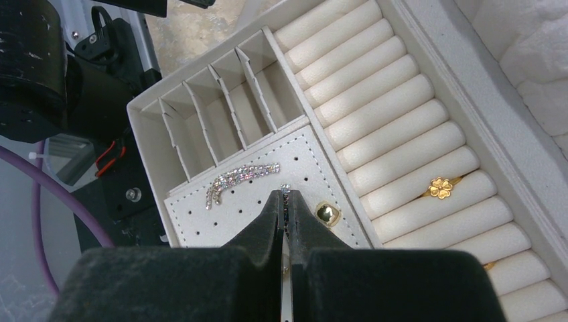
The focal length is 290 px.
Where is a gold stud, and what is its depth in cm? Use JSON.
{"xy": [328, 214], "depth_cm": 14.7}
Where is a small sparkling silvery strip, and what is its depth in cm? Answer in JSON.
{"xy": [247, 172], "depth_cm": 16.0}
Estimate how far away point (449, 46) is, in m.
0.136
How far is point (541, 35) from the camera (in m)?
0.097
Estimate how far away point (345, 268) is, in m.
0.032
